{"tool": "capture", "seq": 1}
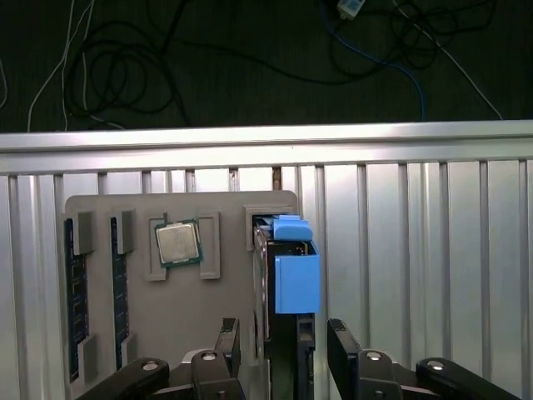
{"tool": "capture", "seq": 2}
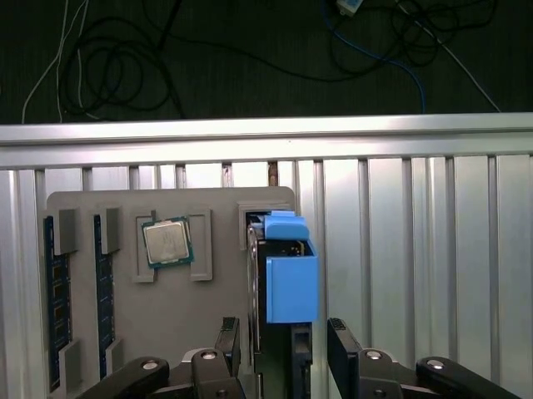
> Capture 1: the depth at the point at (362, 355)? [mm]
108 mm.
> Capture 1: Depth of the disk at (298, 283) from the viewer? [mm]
148 mm.
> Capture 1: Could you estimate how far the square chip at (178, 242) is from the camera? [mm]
283 mm.
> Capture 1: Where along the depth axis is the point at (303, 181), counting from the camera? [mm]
308 mm.
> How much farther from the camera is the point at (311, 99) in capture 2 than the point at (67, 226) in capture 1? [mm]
848 mm.
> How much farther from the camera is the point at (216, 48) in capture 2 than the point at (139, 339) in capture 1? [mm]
798 mm.
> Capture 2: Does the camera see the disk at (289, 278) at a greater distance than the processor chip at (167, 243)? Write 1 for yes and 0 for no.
0
